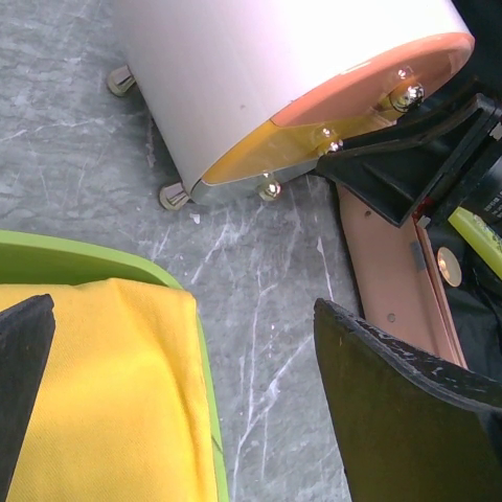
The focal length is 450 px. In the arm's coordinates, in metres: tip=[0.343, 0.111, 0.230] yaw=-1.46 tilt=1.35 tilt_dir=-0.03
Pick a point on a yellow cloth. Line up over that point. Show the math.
Yellow cloth: pixel (116, 447)
Spot straight below the gripper: (62, 369)
Offset right in the picture: about 0.037 m
Offset up in the picture: about -0.039 m
Picture right, in the arm's axes = (cos(yaw), sin(yaw)) = (cos(-1.46), sin(-1.46)) = (0.111, -0.994)
Picture up, in the arm's axes = (-sin(yaw), cos(yaw)) = (0.994, 0.111)
Move = offset right * picture right + offset up * picture up = 0.037 * (0.111, -0.994) + (-0.039) * (0.994, 0.111) = (-0.035, -0.041) m
New position = tip + move = (0.343, 0.111) + (-0.035, -0.041) = (0.308, 0.070) m
Length of the move = sqrt((-0.035)^2 + (-0.041)^2) = 0.054 m
Already lined up (within 0.02 m)? 0.054 >= 0.02, so no
